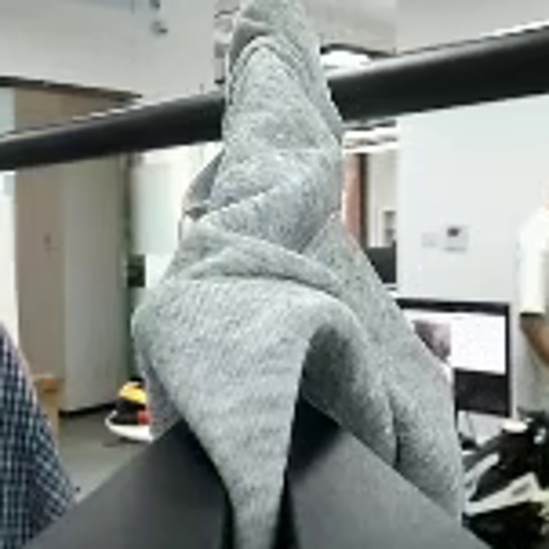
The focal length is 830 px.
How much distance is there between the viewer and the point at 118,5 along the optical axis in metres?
4.539

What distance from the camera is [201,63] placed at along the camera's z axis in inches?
188.54

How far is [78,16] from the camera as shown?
4411 millimetres

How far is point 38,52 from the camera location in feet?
14.062

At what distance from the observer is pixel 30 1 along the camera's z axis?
168.39 inches

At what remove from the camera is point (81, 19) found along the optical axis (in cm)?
441.9

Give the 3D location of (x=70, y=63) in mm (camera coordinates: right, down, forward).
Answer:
(-1065, -1102, 4378)

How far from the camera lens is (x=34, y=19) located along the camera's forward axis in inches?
168.70

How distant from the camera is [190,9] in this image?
4761 millimetres

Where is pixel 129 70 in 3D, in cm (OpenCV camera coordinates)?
(-79.0, -110.5, 455.1)

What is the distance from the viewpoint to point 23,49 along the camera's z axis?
424.5 cm
